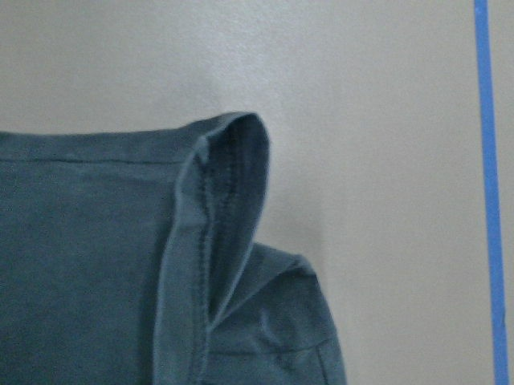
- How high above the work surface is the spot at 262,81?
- roughly 0.000 meters
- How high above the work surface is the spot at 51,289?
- roughly 0.021 meters
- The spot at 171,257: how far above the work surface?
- roughly 0.024 meters
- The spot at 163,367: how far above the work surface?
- roughly 0.029 meters
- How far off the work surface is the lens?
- roughly 0.179 meters
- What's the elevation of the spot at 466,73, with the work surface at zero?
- roughly 0.000 meters
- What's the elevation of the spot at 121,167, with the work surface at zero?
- roughly 0.016 meters
